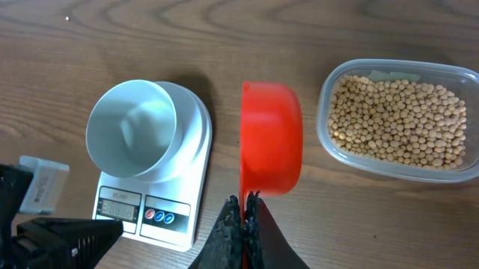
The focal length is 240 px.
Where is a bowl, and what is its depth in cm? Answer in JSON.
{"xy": [458, 78], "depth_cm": 24.5}
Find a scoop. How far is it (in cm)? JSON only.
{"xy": [272, 118], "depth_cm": 10.4}
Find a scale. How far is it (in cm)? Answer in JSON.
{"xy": [152, 200], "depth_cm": 32.7}
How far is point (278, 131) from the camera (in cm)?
10.3
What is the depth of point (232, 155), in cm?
34.0
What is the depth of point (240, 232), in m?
0.075
